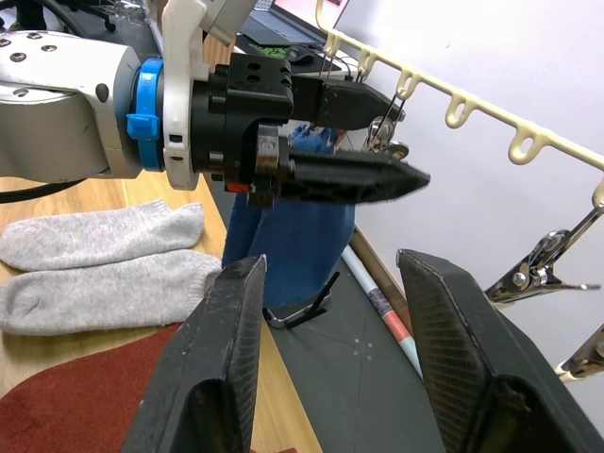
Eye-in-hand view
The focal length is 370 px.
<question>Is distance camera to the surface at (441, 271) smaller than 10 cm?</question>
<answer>Yep</answer>
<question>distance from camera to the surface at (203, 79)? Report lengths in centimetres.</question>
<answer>16.0 cm</answer>
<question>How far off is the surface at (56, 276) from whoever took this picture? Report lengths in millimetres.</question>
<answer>317 mm</answer>
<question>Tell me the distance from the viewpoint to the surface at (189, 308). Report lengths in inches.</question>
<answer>13.3 in</answer>
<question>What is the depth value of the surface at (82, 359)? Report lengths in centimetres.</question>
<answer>28.0 cm</answer>
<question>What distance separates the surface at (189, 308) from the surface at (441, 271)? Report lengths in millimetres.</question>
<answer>298 mm</answer>
